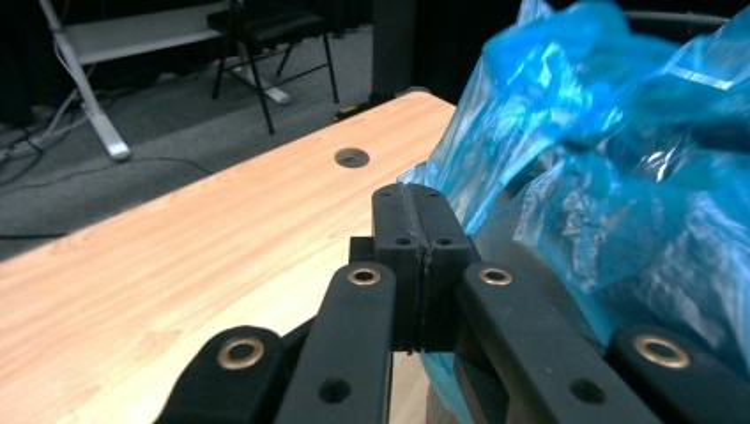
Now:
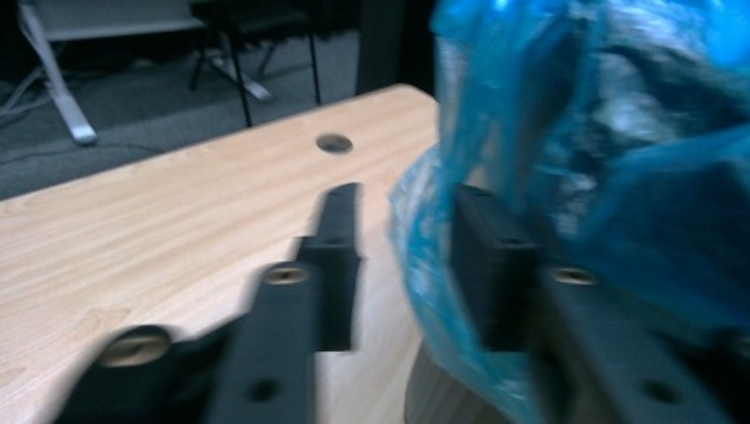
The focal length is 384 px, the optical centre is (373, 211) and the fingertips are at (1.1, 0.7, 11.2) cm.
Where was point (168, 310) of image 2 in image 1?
[213, 329]
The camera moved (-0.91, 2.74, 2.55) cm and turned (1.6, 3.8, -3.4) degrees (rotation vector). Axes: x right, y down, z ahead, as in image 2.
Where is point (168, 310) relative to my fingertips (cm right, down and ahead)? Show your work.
Match in image 1: (213, 329)
Lens distortion: small
With the camera's turn undone = (213, 329) rotated by (-1.6, -3.8, 3.4) degrees = (173, 334)
Shift in y = 334 - 310 = 24 px
Pixels from centre = 334 - 211 = 123 px
Depth = (focal length * move down - pixels from centre * move ahead) / shift = (384 * 2.74 - 123 * 2.55) / 24 = (1052.16 - 313.65) / 24 = 738.51 / 24 = 30.8 cm
Right of the camera = (x - centre x) * depth / focal length = (168 - 373) * 30.8 / 384 = -16.4 cm
Down from the camera = (y - centre y) * depth / focal length = (310 - 211) * 30.8 / 384 = 7.9 cm
From the fingertips = (right, down, depth) - fingertips = (-16.4, 7.9, 30.8) - (1.1, 0.7, 11.2) = (-17.5, 7.2, 19.6) cm
Between the fingers? no
